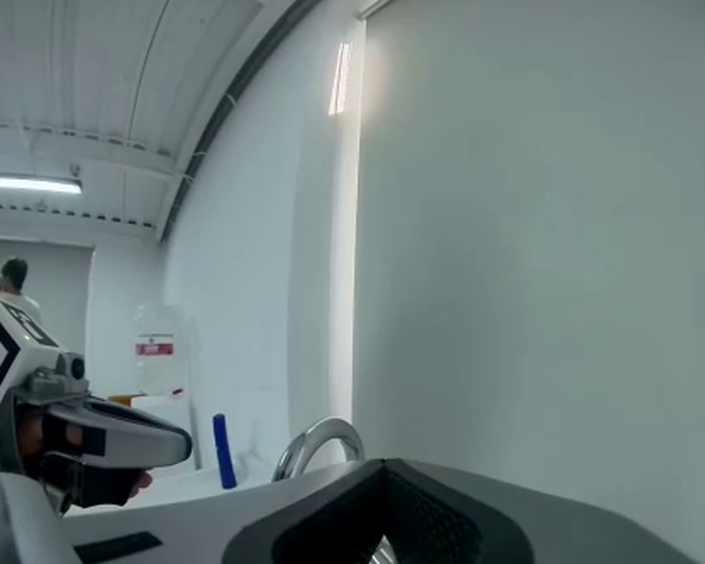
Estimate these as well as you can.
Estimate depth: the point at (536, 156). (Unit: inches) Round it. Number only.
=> 14
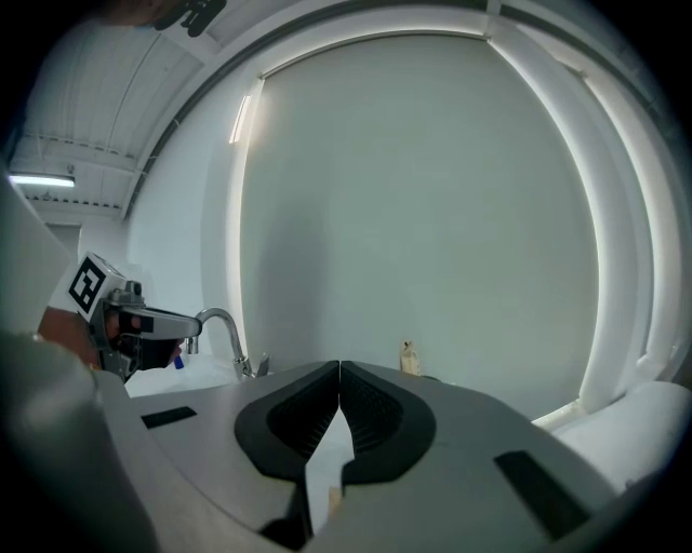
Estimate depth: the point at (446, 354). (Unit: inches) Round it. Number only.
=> 16
